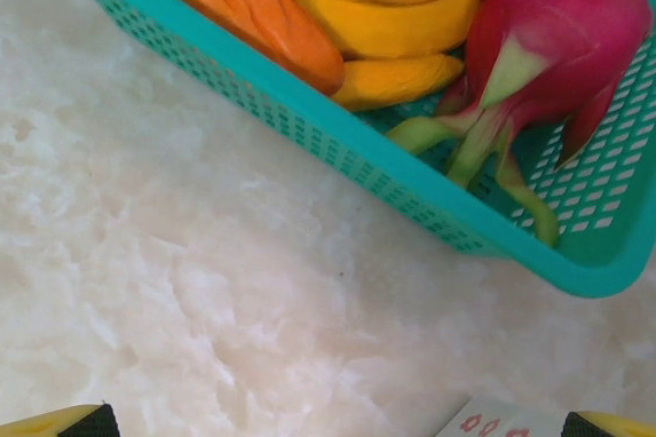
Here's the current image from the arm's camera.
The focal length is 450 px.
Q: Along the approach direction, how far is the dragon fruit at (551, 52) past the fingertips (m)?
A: 0.186
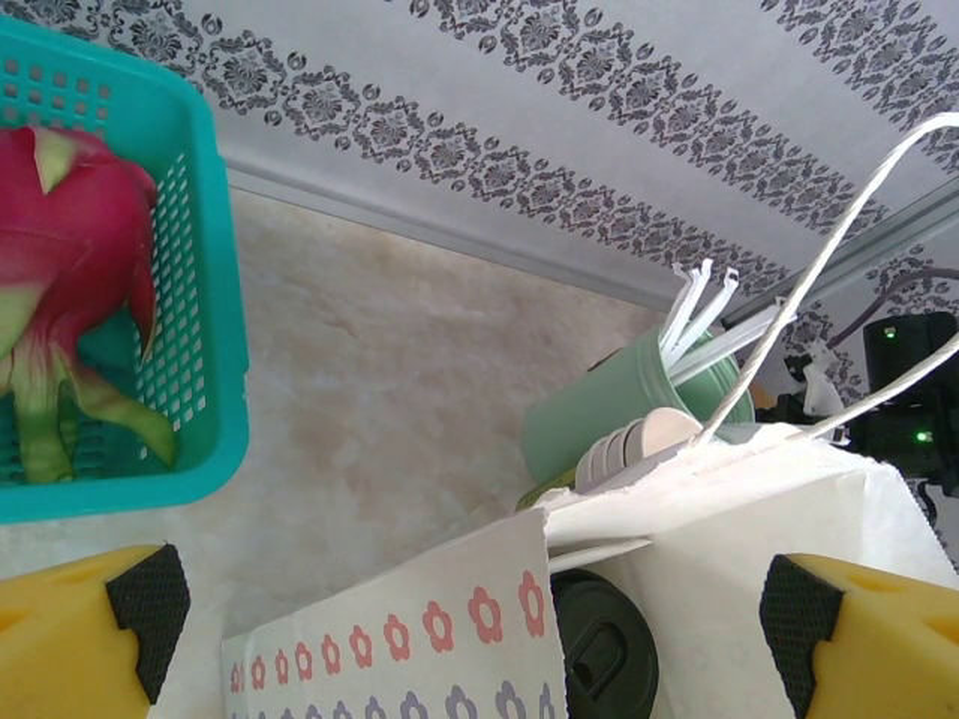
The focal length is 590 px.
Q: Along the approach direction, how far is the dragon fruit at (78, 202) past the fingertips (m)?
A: 0.215
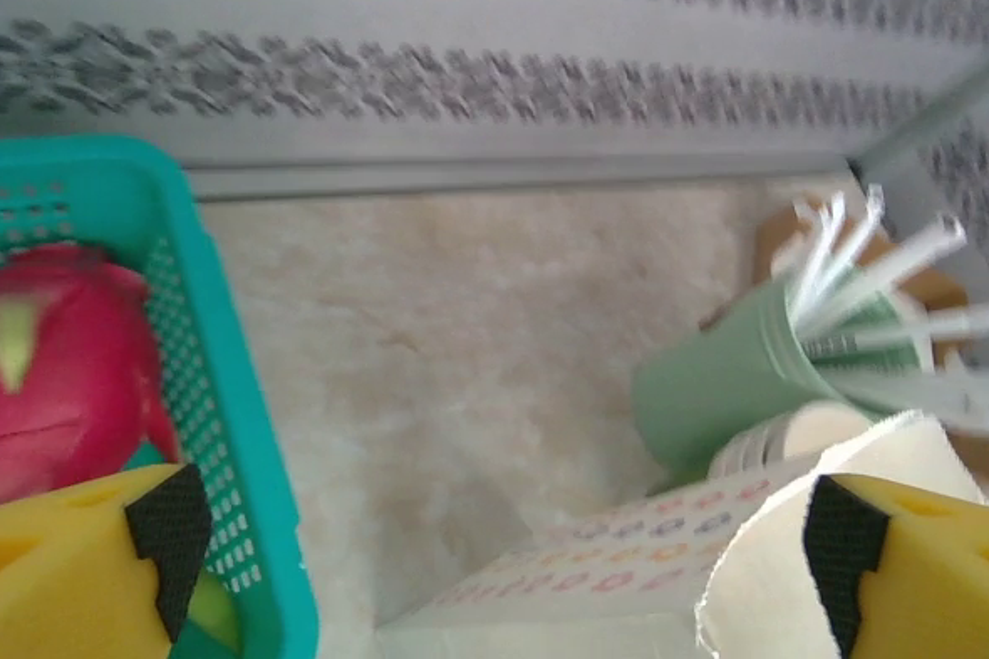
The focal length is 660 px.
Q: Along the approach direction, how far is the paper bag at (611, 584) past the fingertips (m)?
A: 0.061
